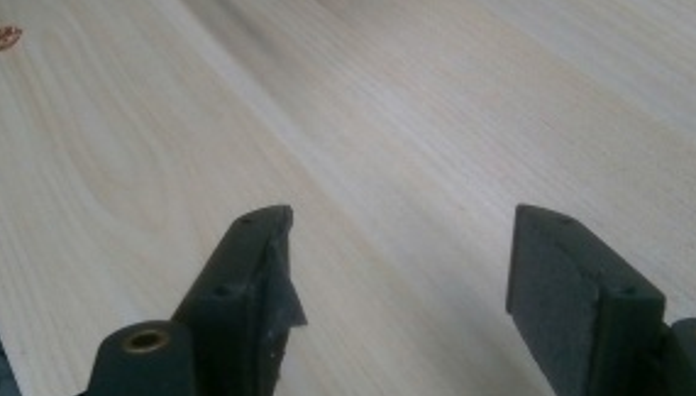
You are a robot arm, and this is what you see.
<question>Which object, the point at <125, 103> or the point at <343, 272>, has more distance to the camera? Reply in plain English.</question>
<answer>That's the point at <125, 103>.</answer>
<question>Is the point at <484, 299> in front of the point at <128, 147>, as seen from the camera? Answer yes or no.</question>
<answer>Yes</answer>
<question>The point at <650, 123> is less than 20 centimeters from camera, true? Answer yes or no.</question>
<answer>Yes</answer>
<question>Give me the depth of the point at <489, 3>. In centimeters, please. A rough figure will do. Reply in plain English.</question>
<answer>Depth: 18 centimeters.</answer>
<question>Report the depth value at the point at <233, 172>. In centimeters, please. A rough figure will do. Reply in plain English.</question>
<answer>I'd estimate 18 centimeters.</answer>
